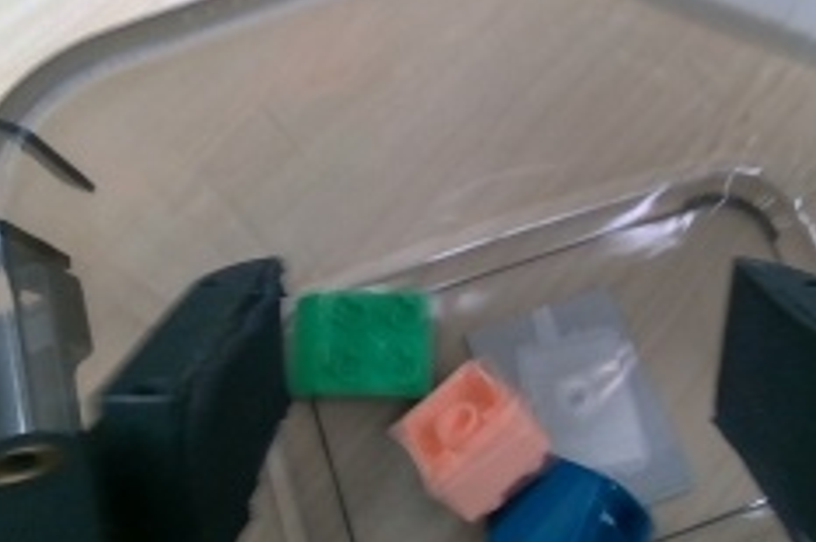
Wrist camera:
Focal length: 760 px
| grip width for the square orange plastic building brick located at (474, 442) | 3.6 cm |
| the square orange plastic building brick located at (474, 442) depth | 21.0 cm |
